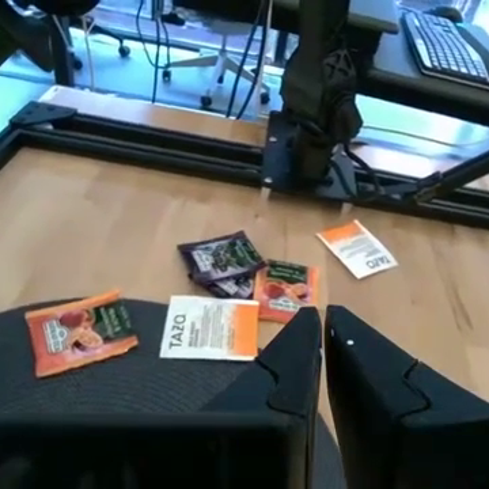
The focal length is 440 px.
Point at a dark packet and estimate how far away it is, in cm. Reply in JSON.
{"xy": [220, 258], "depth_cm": 45.5}
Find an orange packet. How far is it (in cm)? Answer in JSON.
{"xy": [82, 332], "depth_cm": 36.5}
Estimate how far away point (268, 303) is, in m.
0.429
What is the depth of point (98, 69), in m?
2.405
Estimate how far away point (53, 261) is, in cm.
42.1
